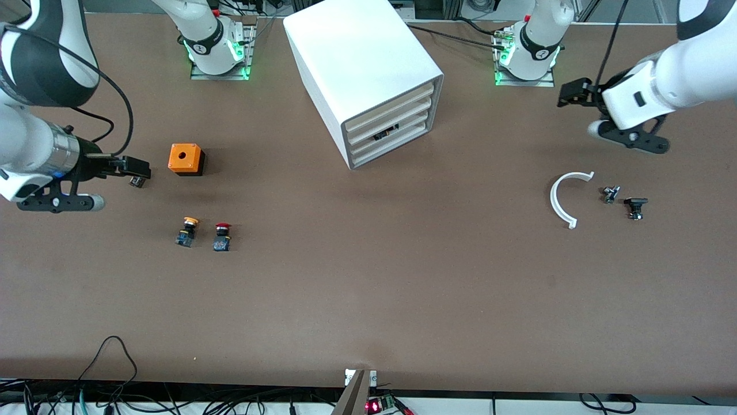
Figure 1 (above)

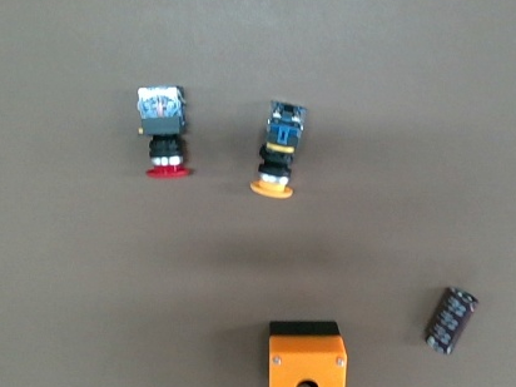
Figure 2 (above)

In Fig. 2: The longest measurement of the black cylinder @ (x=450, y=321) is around 6.6 centimeters.
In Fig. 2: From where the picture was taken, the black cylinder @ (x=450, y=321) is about 48.0 centimeters away.
